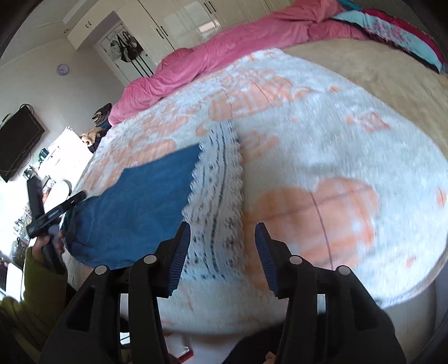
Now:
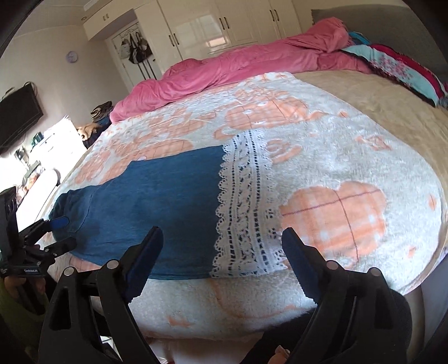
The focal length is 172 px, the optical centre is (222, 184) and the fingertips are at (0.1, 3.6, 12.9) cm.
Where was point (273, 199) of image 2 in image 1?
[234, 203]
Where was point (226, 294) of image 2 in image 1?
[194, 298]
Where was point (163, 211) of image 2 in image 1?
[147, 218]
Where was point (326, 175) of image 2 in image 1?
[301, 171]
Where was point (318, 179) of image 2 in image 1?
[291, 178]
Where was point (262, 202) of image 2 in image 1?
[223, 206]
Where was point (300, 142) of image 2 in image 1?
[279, 130]
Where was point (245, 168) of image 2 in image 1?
[214, 166]
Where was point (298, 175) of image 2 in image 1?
[270, 173]
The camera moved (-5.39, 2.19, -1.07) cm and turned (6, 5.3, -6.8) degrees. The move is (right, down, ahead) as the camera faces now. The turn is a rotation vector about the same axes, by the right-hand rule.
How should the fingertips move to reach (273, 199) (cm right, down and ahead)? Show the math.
In image 1: (234, 203)
Lens distortion: small
Without the rotation = (234, 203) rotated by (-6, -5.3, 6.8) degrees = (215, 222)
Disparity in x = 215 - 273 = -58 px
Pixels from centre = 215 - 222 = -7 px
Depth = (focal length * move right - pixels from centre * move ahead) / disparity = (172 * (-5.39) - (-7) * (-1.07)) / (-58) = (-927.08 - 7.49) / (-58) = -934.57 / (-58) = 16.1 cm
Right of the camera: about 4.9 cm
Down from the camera: about 1.5 cm
From the fingertips = (right, down, depth) - fingertips = (4.9, 1.5, 16.1) - (0.1, 3.6, 12.9) = (4.8, -2.1, 3.2) cm
Between the fingers? no
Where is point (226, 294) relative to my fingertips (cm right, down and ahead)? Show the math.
In image 1: (194, 298)
Lens distortion: too large to triangulate
Depth by eye: about 13.0 cm
Right of the camera: about 0.3 cm
Down from the camera: about 9.8 cm
From the fingertips = (right, down, depth) - fingertips = (0.3, 9.8, 13.0) - (0.1, 3.6, 12.9) = (0.2, 6.2, 0.1) cm
Between the fingers? no
